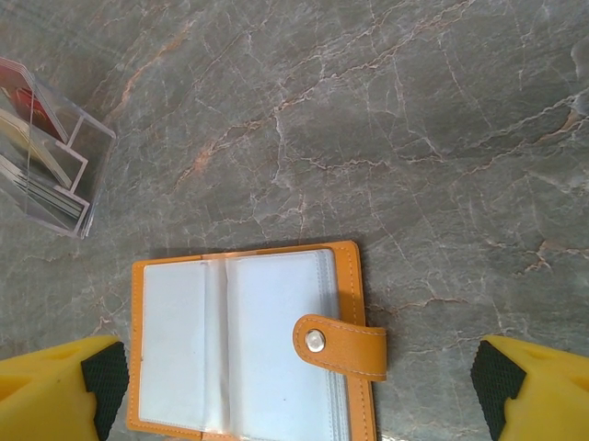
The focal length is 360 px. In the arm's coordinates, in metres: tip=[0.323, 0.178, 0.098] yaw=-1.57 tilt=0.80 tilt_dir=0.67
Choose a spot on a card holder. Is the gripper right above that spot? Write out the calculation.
Card holder: pixel (350, 285)
Spot straight below the gripper: (397, 318)
Offset right in the image ≈ -0.019 m
Offset up in the image ≈ 0.015 m
Image right, in the arm's axes = (cos(yaw), sin(yaw)) = (cos(-1.57), sin(-1.57)) = (0.001, -1.000)
Image up, in the arm's axes = (-sin(yaw), cos(yaw)) = (1.000, 0.001)
Move = offset right * image right + offset up * image up = -0.019 * (0.001, -1.000) + 0.015 * (1.000, 0.001) = (0.015, 0.019) m
New position = tip + move = (0.323, 0.178) + (0.015, 0.019) = (0.338, 0.197) m
Length of the move = sqrt(0.015^2 + 0.019^2) = 0.024 m
Lined up (within 0.02 m)? 0.024 >= 0.02, so no
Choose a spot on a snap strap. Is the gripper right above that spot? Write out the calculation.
Snap strap: pixel (340, 344)
Spot straight below the gripper: (397, 318)
Offset right in the image ≈ -0.018 m
Offset up in the image ≈ -0.010 m
Image right, in the arm's axes = (cos(yaw), sin(yaw)) = (cos(-1.57), sin(-1.57)) = (0.001, -1.000)
Image up, in the arm's axes = (-sin(yaw), cos(yaw)) = (1.000, 0.001)
Move = offset right * image right + offset up * image up = -0.018 * (0.001, -1.000) + (-0.010) * (1.000, 0.001) = (-0.010, 0.018) m
New position = tip + move = (0.323, 0.178) + (-0.010, 0.018) = (0.313, 0.196) m
Length of the move = sqrt((-0.010)^2 + 0.018^2) = 0.021 m
Lined up (within 0.02 m)? 0.021 >= 0.02, so no
